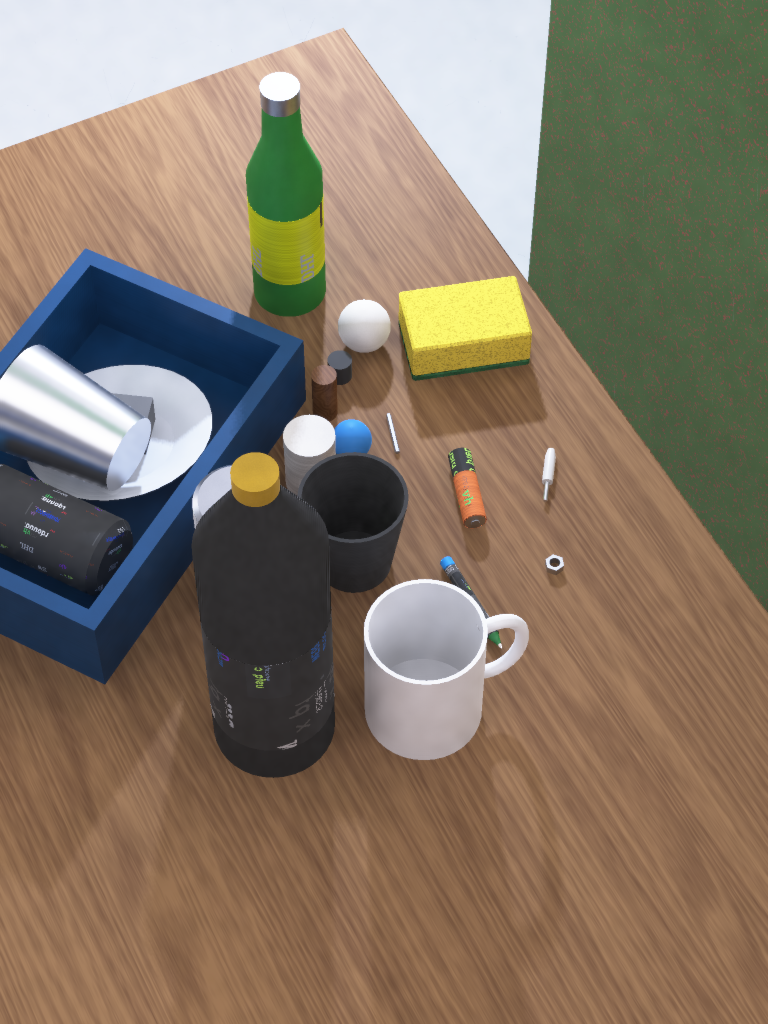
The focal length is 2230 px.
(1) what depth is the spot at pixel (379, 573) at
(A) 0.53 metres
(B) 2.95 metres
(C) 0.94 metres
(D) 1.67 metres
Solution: D
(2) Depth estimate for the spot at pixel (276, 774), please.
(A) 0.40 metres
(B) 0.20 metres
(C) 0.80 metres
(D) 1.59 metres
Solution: D
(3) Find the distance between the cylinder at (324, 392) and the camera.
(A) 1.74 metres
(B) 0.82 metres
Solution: A
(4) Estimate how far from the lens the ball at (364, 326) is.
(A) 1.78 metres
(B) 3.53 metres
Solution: A
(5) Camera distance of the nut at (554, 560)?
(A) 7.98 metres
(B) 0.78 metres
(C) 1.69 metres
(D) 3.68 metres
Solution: C
